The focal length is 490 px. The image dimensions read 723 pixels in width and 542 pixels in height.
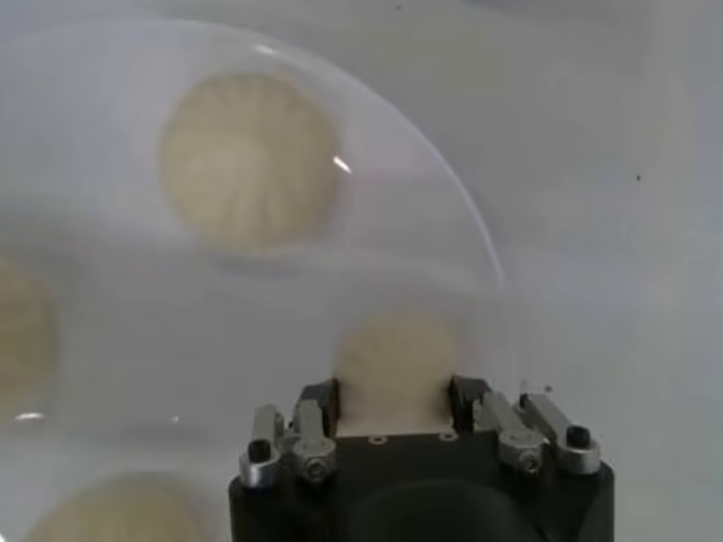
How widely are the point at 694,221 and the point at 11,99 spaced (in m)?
0.38

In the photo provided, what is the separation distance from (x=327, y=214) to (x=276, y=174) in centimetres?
3.9

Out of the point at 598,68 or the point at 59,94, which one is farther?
the point at 598,68

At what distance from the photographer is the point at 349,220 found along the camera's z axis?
0.876 ft

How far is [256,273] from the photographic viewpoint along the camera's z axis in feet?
0.85

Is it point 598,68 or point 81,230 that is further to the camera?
point 598,68

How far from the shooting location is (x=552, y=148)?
287 mm

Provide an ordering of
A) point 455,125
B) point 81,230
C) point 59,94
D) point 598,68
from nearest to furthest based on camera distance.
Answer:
point 59,94 < point 81,230 < point 455,125 < point 598,68

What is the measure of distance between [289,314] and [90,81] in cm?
14.1

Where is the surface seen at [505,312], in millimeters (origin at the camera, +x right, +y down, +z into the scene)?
(80, 23, 268)

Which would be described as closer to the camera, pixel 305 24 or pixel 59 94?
pixel 59 94

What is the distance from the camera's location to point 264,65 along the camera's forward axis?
0.783 feet

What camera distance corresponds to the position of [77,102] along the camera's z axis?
0.24 meters

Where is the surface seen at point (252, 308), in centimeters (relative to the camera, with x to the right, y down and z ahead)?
(-5.7, 2.0, 25.6)

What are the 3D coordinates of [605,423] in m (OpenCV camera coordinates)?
(0.140, 0.087, 0.274)

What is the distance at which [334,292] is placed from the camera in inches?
10.33

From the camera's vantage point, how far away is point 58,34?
0.722 feet

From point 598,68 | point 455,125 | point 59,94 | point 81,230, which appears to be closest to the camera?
point 59,94

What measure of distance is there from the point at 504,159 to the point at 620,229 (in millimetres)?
85

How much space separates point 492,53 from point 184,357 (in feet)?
0.79

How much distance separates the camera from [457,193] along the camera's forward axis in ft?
0.86

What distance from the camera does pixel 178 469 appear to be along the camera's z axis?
0.24 metres

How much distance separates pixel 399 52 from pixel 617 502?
0.28 metres
